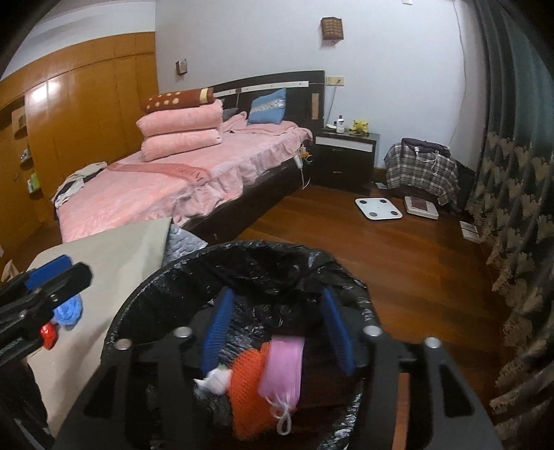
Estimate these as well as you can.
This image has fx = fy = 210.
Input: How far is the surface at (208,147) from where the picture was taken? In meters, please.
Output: Roughly 1.304m.
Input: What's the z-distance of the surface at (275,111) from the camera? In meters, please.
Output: Approximately 1.641m.
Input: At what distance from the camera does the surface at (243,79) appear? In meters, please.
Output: Approximately 1.851m.
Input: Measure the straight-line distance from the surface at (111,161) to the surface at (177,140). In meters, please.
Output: Best guess: 2.282m.
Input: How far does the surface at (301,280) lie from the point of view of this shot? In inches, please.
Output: It's about 11.1in away.
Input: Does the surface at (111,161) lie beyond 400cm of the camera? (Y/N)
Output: N
